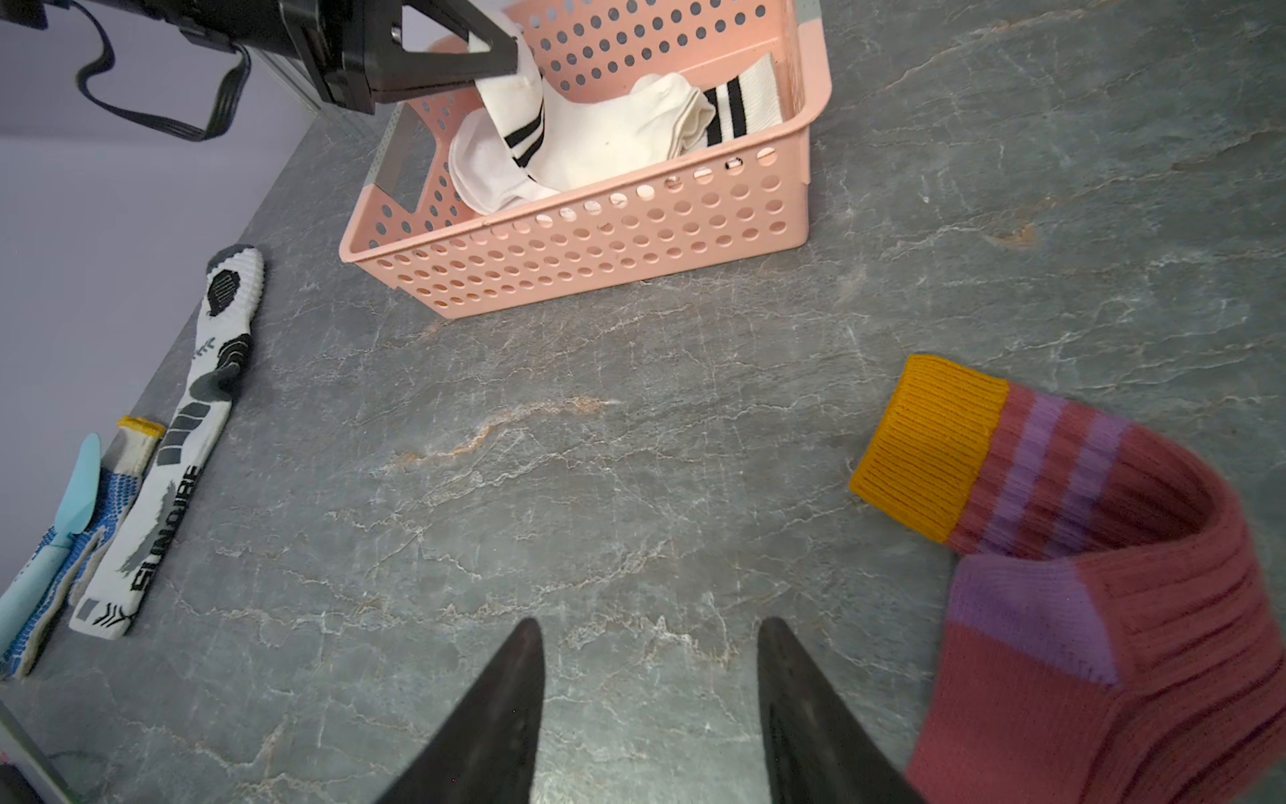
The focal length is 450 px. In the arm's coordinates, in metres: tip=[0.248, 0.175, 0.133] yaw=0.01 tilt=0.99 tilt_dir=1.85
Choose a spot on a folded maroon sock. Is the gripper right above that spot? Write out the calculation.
Folded maroon sock: at (1112, 627)
Going straight down, the gripper lands at: (751, 646)
Offset right in the image ≈ 0.120 m
Offset up in the image ≈ 0.007 m
Image right, in the arm's axes = (cos(yaw), sin(yaw)) = (cos(0.01), sin(0.01)) = (1.000, 0.010)
Image up, in the arm's axes = (-sin(yaw), cos(yaw)) = (-0.010, 1.000)
Move = offset right · image right + offset up · image up = 0.120 · (1.000, 0.010) + 0.007 · (-0.010, 1.000) = (0.120, 0.008) m
Goal = tip + move = (0.248, 0.175) + (0.120, 0.008) = (0.368, 0.183) m
Distance to move = √(0.120² + 0.008²) = 0.120 m
Lined up (within 0.02 m)? 0.120 ≥ 0.02, so no
